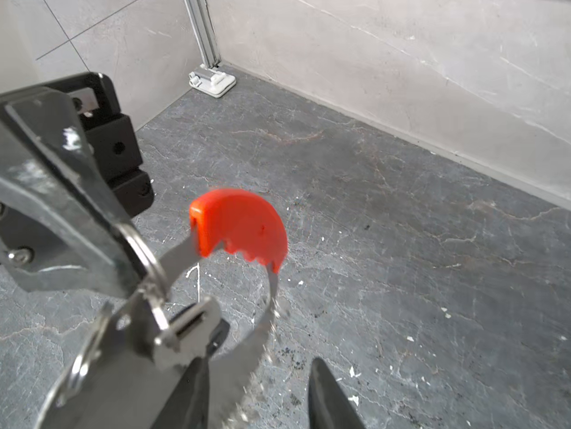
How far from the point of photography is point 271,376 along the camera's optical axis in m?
0.358

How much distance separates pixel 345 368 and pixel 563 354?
0.221 m

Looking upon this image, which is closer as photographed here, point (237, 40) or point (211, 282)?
point (211, 282)

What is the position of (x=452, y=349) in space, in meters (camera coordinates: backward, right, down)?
(-0.357, 0.182, 0.137)

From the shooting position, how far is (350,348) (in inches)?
14.40

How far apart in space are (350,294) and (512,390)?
6.85 inches

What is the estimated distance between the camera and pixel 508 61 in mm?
380

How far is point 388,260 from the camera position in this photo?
0.416 metres

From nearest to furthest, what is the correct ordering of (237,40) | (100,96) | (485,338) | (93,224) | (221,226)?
1. (93,224)
2. (221,226)
3. (100,96)
4. (485,338)
5. (237,40)

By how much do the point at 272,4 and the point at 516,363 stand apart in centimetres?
61.0

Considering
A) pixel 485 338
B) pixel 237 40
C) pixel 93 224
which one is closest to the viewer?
pixel 93 224

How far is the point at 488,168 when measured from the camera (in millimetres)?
472

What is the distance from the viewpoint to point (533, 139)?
42.1 cm

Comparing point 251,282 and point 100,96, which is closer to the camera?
point 100,96

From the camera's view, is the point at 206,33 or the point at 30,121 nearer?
the point at 30,121

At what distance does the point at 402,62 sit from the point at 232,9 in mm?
385

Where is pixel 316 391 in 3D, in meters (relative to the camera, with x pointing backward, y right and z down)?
(-0.080, 0.007, 0.042)

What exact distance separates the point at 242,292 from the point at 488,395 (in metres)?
0.285

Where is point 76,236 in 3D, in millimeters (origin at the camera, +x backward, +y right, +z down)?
(-79, -58, 6)

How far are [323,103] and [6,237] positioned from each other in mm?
571

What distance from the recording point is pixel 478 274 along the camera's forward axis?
0.395m

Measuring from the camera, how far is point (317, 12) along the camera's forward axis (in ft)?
1.627

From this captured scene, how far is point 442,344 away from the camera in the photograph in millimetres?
360
